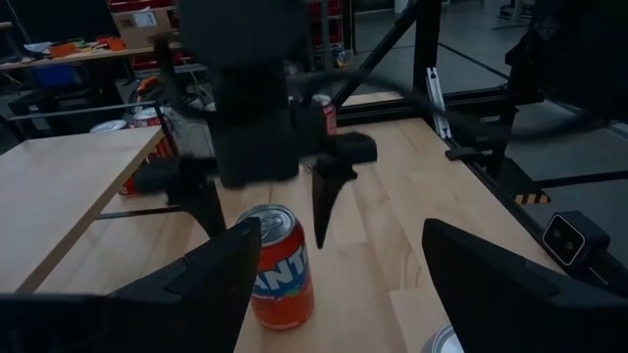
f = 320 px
Q1. Need to know: does aligning with the silver can at 445,334 require a leftward move of the jaws?
A1. No.

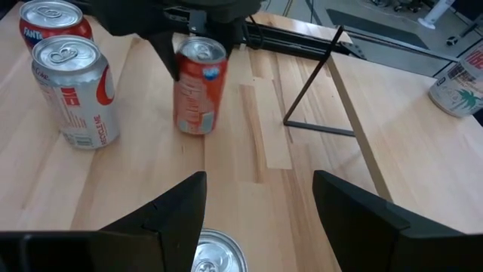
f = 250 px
Q2. Need to know: does aligning with the silver can at 219,255 require a leftward move of the jaws?
A2. Yes.

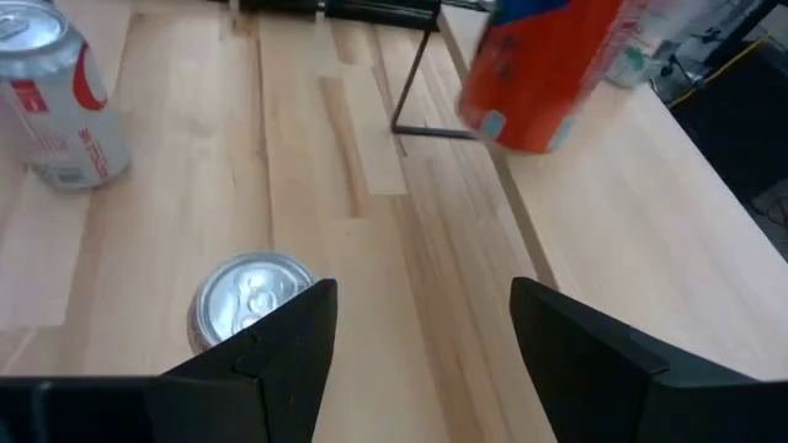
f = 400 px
Q3. Need to know: does aligning with the orange can at 550,43 require a leftward move of the jaws?
A3. No.

